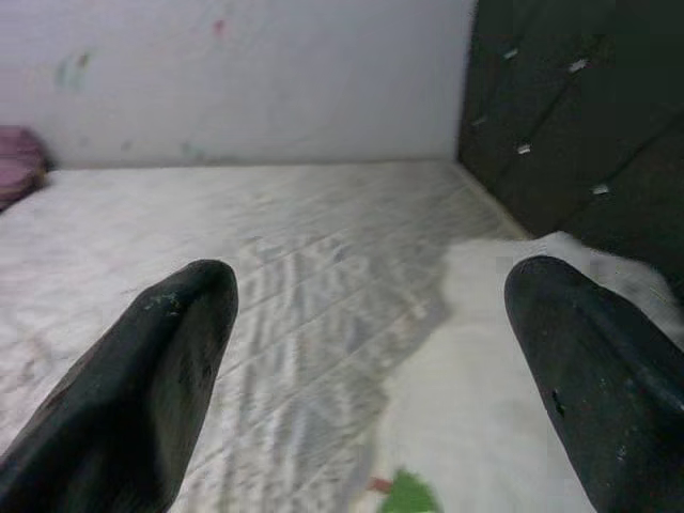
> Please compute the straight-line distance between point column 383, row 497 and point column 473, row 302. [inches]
9.6 in.
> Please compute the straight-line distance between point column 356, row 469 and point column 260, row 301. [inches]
13.5 in.
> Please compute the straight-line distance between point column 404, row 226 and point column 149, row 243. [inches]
21.7 in.
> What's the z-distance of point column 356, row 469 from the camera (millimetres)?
488 mm.
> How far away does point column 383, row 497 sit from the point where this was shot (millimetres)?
338 mm.
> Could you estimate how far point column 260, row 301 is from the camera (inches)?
29.4 in.
